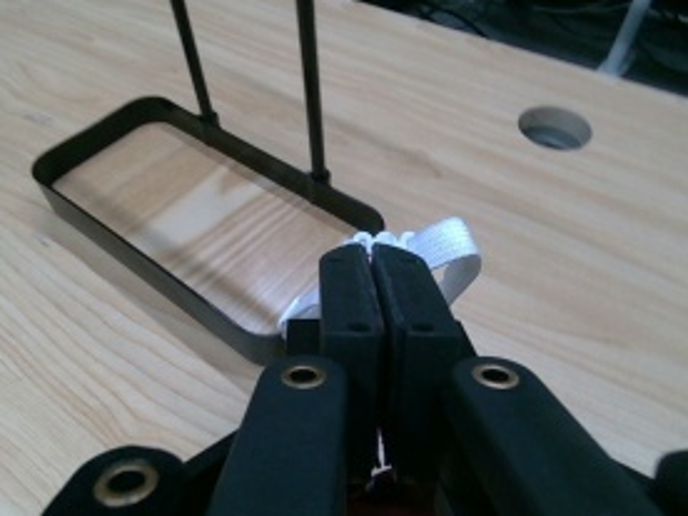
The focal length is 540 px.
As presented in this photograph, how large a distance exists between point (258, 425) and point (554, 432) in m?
0.034

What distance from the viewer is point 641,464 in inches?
9.18

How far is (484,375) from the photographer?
0.242ft

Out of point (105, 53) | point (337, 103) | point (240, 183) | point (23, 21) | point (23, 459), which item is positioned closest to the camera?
point (23, 459)

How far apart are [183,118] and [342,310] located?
0.308 metres

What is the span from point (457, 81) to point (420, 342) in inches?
14.95

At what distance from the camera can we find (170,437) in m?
0.238

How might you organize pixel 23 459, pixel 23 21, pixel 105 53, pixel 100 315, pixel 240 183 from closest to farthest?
pixel 23 459, pixel 100 315, pixel 240 183, pixel 105 53, pixel 23 21

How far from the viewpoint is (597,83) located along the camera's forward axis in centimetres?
41.8

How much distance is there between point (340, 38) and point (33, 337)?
1.090ft

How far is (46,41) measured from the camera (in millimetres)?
460

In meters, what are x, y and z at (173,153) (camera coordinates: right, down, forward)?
(-0.111, -0.068, 0.350)

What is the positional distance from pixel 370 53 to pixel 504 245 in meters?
0.217

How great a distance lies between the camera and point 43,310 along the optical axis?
281 millimetres

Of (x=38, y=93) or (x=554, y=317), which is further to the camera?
(x=38, y=93)

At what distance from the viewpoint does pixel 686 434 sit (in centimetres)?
24.2

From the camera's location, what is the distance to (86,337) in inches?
10.63

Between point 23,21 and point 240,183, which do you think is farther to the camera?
point 23,21

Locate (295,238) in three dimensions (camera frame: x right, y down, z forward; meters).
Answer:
(-0.027, -0.011, 0.302)

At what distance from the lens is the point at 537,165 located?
1.170 ft

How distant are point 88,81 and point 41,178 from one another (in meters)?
0.142

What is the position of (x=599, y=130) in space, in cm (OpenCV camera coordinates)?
(17.6, -8.8, 38.1)
